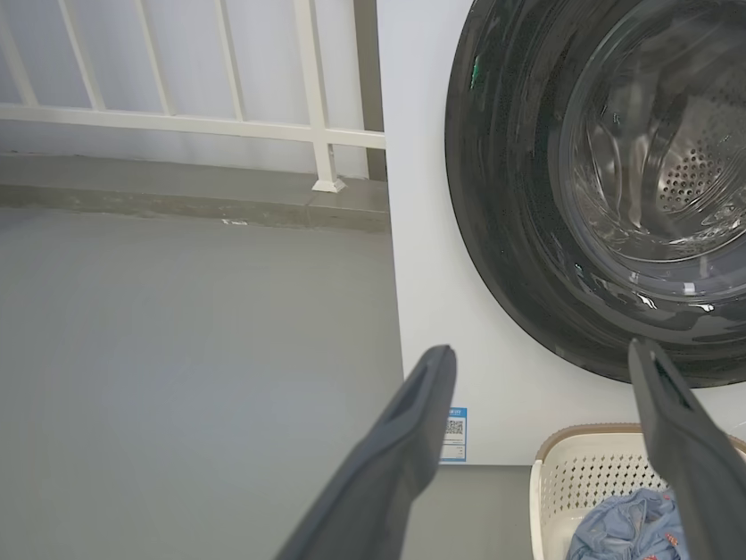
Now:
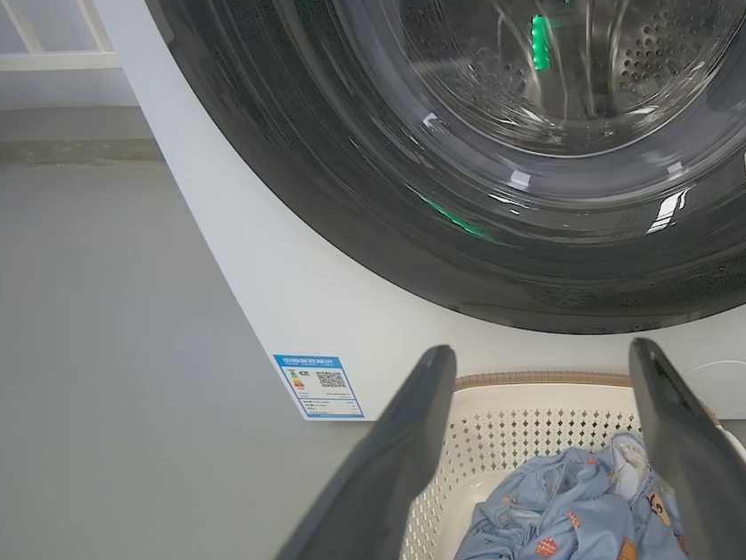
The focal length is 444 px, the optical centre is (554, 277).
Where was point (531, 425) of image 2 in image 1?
[614, 468]
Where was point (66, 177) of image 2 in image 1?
[111, 230]
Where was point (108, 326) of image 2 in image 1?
[193, 378]
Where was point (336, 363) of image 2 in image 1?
[463, 413]
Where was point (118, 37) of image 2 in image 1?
[397, 170]
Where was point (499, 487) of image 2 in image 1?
[583, 522]
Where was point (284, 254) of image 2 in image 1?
[455, 324]
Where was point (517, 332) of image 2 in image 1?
[611, 390]
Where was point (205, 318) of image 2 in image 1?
[288, 374]
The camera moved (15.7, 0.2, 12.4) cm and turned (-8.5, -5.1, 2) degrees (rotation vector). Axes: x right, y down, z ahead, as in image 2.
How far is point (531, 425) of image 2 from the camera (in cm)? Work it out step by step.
In image 1: (614, 468)
Lens distortion: small
Corrected for the turn = (614, 468) rotated by (8.5, 5.1, -2) degrees = (656, 394)
Shift in x = 656 - 531 = 125 px
Pixels from centre = 656 - 554 = 102 px
Depth = (focal length × move right - pixels from centre × move ahead) / shift = (444 × 15.7 - 102 × 12.4) / 125 = (6970.8 - 1264.8) / 125 = 5706 / 125 = 45.6 cm
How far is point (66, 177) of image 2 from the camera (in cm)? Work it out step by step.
In image 1: (111, 230)
Lens distortion: too large to triangulate
Depth by eye ≈ 98.5 cm
